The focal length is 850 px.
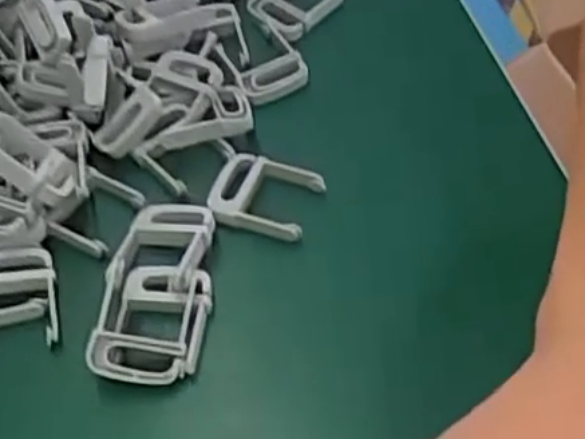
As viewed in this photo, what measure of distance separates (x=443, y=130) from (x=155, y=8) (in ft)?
0.596

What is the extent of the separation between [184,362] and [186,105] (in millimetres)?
147

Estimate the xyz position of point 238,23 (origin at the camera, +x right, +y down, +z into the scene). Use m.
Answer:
(-0.030, -0.112, 0.486)

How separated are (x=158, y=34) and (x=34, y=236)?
0.133 m

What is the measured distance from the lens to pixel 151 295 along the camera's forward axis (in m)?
0.386

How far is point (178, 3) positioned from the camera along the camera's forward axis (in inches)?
19.53

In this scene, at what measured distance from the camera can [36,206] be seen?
398mm

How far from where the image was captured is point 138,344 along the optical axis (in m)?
0.365

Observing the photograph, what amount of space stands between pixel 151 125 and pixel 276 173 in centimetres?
7.0

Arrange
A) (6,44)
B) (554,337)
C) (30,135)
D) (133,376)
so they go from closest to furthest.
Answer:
(554,337) < (133,376) < (30,135) < (6,44)

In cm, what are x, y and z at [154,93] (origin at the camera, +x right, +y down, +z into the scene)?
(-7.1, -6.6, 44.7)

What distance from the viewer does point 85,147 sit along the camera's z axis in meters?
0.435

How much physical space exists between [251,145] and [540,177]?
210 mm

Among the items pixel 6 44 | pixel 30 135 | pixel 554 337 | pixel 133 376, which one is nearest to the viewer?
pixel 554 337

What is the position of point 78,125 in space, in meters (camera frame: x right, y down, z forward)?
(-0.108, -0.048, 0.439)

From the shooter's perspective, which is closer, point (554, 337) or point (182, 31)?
point (554, 337)

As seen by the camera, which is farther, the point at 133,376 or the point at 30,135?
the point at 30,135

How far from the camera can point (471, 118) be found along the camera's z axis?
0.511 metres

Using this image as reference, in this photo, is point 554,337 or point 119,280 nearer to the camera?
point 554,337

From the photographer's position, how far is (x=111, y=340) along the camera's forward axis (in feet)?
1.193

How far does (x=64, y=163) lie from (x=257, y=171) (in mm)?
92

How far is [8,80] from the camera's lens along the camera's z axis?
0.468m

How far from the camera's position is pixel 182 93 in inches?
17.68
